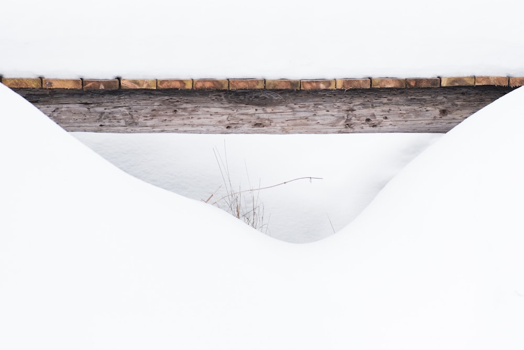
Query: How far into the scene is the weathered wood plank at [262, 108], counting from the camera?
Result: It's 210.3 centimetres away.
